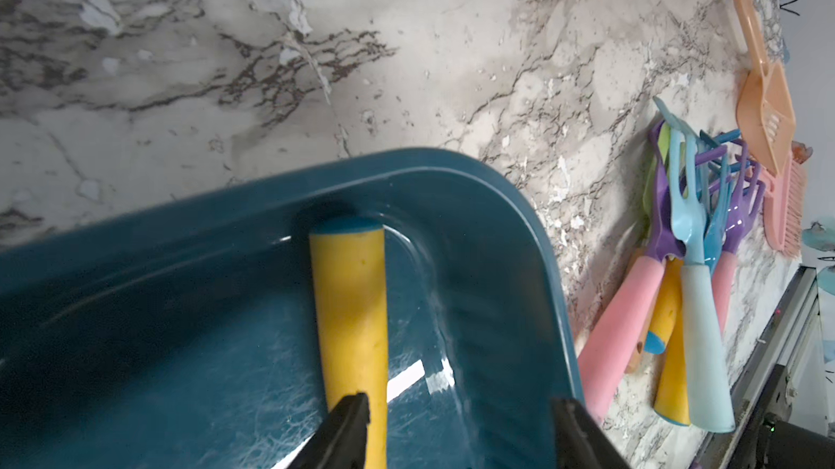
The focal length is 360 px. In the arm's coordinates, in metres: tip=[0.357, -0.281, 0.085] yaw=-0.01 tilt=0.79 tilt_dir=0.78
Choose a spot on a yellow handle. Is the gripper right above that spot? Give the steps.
Yellow handle: at (348, 246)
Spot straight below the gripper: (388, 364)
Gap right in the picture ≈ -0.018 m
Gap up in the picture ≈ 0.042 m
Picture right, in the arm's axes = (cos(yaw), sin(yaw)) = (cos(-0.01), sin(-0.01)) = (1.000, -0.010)
Picture up, in the arm's axes = (-sin(yaw), cos(yaw)) = (0.010, 1.000)
Move = gap right × picture right + gap up × picture up = -0.018 × (1.000, -0.010) + 0.042 × (0.010, 1.000) = (-0.018, 0.042) m
Target = tip + move = (0.357, -0.281) + (-0.018, 0.042) = (0.339, -0.239) m
Distance to move = √((-0.018)² + 0.042²) = 0.046 m
Lined up (within 0.02 m)? 0.046 ≥ 0.02, so no
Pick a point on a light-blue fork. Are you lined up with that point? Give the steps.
Light-blue fork: at (702, 334)
Spot straight below the gripper: (388, 364)
Gap right in the picture ≈ 0.228 m
Gap up in the picture ≈ -0.021 m (measured in the arm's xy plane; from this camera angle, the point appears above the landing spot)
Picture right, in the arm's axes = (cos(yaw), sin(yaw)) = (cos(-0.01), sin(-0.01)) = (1.000, -0.010)
Picture up, in the arm's axes = (-sin(yaw), cos(yaw)) = (0.010, 1.000)
Move = gap right × picture right + gap up × picture up = 0.228 × (1.000, -0.010) + (-0.021) × (0.010, 1.000) = (0.228, -0.023) m
Target = tip + move = (0.357, -0.281) + (0.228, -0.023) = (0.585, -0.304) m
Distance to move = √(0.228² + (-0.023)²) = 0.229 m
Lined up (within 0.02 m)? 0.229 ≥ 0.02, so no
